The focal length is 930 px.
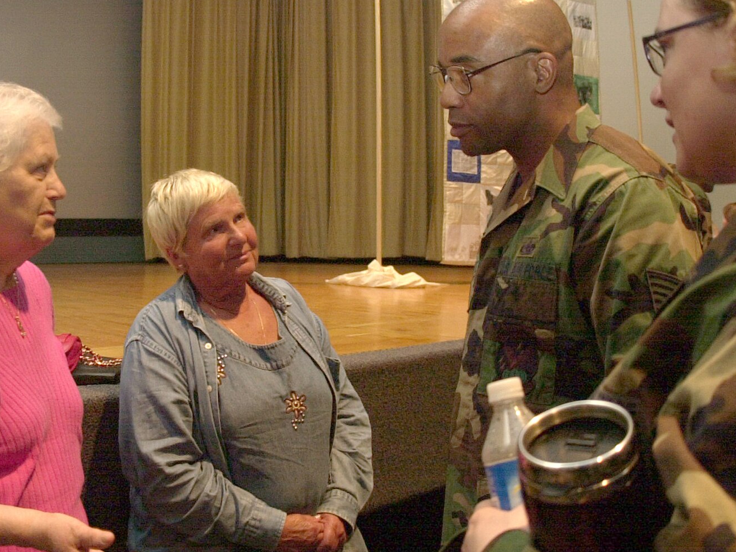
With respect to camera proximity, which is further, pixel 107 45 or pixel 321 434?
pixel 107 45

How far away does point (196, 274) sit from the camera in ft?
6.69

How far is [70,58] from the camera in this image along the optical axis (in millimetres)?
6913

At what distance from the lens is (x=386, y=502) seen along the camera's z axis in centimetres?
266

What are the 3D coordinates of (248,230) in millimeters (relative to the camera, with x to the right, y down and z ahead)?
(-271, -103, 2106)

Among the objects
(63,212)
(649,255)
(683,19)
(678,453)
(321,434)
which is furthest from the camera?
(63,212)

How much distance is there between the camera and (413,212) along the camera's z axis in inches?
300

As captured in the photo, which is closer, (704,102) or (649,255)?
(704,102)

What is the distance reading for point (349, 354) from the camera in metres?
2.74

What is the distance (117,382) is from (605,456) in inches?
67.1

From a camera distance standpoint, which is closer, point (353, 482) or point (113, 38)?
point (353, 482)

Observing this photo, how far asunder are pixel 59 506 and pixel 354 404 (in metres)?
0.78

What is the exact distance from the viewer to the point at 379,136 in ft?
18.1

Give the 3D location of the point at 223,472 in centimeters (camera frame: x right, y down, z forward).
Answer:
(-30, 41, 191)

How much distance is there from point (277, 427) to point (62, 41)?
573cm

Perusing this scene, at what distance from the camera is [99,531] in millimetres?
1287

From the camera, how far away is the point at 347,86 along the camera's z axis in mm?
7305

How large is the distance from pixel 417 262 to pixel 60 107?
9.94 ft

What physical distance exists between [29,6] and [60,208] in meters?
1.47

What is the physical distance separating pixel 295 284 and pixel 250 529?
12.7ft

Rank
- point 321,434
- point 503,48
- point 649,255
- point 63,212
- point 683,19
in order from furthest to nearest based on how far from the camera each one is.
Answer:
1. point 63,212
2. point 321,434
3. point 503,48
4. point 649,255
5. point 683,19

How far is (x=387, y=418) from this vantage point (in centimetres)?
267

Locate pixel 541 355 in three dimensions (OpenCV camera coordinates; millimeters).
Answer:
(276, 127, 1472)
